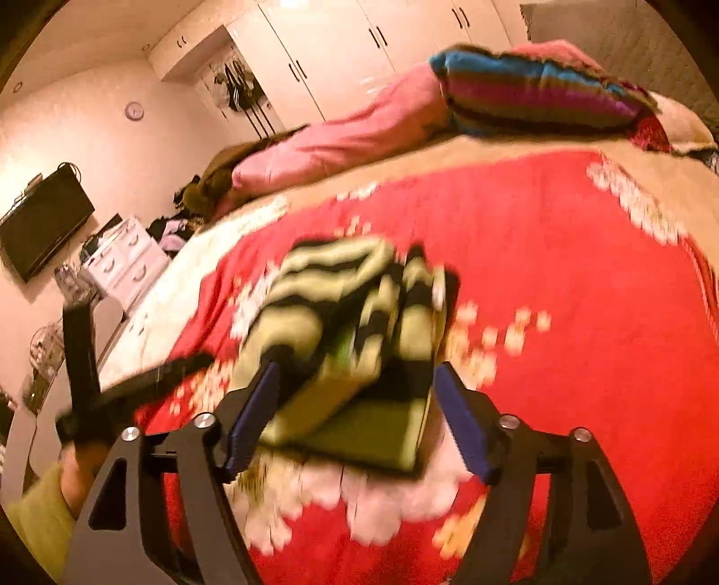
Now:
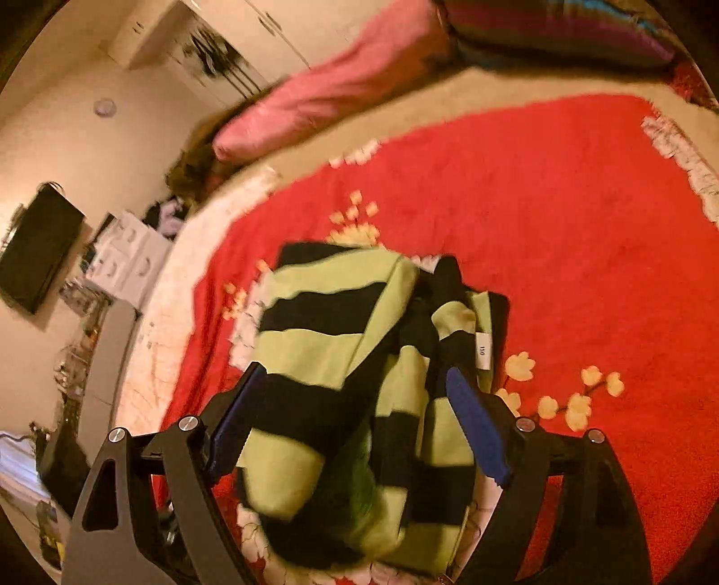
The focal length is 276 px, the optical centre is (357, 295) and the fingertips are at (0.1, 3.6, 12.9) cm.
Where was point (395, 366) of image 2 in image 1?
[374, 294]
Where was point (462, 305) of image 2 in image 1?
[424, 271]
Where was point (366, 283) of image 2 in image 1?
[358, 256]
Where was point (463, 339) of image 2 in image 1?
[423, 290]
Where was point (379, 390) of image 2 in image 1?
[361, 309]
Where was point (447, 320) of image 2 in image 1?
[413, 276]
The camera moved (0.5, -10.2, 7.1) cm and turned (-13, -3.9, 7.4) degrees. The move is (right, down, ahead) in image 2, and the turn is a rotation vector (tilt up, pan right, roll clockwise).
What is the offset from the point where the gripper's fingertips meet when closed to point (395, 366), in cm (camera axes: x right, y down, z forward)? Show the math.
In image 1: (374, 294)
Lens distortion: small
With the camera's turn undone = (374, 294) rotated by (13, 3.9, -7.4) degrees = (389, 227)
Shift in y = 227 − 366 = -139 px
Pixels from centre = 227 − 295 = -68 px
Depth = (focal length × move down − pixels from centre × move ahead) / shift = (276 × (-10.2) − (-68) × 7.1) / (-139) = (-2815.2 − (-482.8)) / (-139) = -2332.4 / (-139) = 16.8 cm
Right of the camera ≈ 2.4 cm
Down from the camera ≈ 4.5 cm
Offset = (right, down, depth) − fingertips = (2.4, 4.5, 16.8) − (0.1, 3.6, 12.9) = (2.3, 0.9, 3.9) cm
Between the fingers? no
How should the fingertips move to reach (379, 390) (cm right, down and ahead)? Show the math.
In image 1: (361, 309)
Lens distortion: small
With the camera's turn undone = (361, 309) rotated by (13, 3.9, -7.4) degrees = (378, 244)
Shift in y = 244 − 390 = -146 px
Pixels from centre = 244 − 295 = -51 px
Depth = (focal length × move down − pixels from centre × move ahead) / shift = (276 × (-10.2) − (-51) × 7.1) / (-146) = (-2815.2 − (-362.1)) / (-146) = -2453.1 / (-146) = 16.8 cm
Right of the camera ≈ 1.4 cm
Down from the camera ≈ 6.0 cm
Offset = (right, down, depth) − fingertips = (1.4, 6.0, 16.8) − (0.1, 3.6, 12.9) = (1.3, 2.4, 3.9) cm
Between the fingers? no
